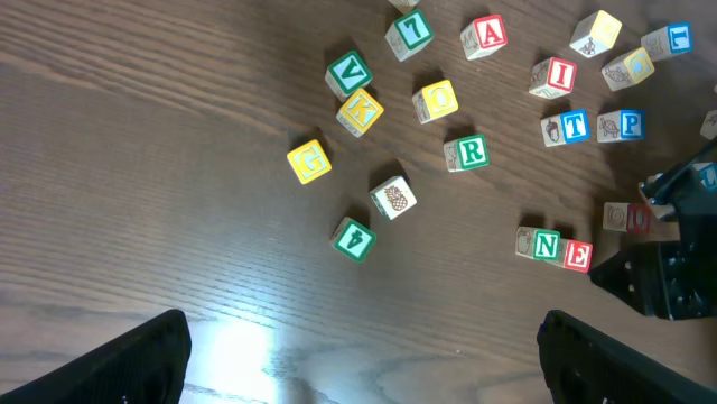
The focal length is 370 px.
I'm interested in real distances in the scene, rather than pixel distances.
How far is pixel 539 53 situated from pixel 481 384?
361mm

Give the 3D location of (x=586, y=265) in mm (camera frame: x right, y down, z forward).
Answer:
(233, 64, 373)

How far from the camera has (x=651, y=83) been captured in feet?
1.367

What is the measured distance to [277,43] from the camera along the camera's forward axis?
0.338 meters

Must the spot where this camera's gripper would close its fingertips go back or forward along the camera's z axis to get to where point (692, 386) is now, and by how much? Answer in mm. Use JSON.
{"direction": "back", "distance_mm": 37}

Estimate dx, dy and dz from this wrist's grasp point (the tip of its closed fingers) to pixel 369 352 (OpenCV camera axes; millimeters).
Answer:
(9, 117, 269)

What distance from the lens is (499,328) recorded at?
39.0 centimetres

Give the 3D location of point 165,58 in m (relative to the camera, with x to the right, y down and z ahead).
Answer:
(-0.174, -0.128, 0.320)

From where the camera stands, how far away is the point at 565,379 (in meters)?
0.084

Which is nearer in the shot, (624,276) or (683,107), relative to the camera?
(624,276)

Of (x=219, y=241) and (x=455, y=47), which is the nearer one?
(x=219, y=241)

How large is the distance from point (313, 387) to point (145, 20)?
371 mm

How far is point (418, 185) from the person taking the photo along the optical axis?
36.8cm

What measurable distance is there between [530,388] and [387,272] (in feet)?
0.706

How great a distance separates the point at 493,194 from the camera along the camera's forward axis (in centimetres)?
38.4

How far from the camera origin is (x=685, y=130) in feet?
1.403

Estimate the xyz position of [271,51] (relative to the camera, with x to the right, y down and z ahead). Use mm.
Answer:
(-83, -141, 337)

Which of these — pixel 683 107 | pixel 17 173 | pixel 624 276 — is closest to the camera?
pixel 17 173

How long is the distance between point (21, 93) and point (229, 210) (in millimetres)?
192

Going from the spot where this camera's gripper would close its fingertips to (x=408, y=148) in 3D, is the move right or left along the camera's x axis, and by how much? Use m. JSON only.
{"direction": "right", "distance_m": 0.048}

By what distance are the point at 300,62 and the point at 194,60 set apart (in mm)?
95

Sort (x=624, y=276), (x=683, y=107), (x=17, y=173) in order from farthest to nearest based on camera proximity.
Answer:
(x=683, y=107) → (x=624, y=276) → (x=17, y=173)

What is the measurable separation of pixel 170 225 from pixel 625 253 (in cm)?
42.4

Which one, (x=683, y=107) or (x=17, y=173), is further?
(x=683, y=107)

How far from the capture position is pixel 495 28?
1.135 ft

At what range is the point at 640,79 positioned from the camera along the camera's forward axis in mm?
378

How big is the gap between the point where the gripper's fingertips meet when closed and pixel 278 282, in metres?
0.265
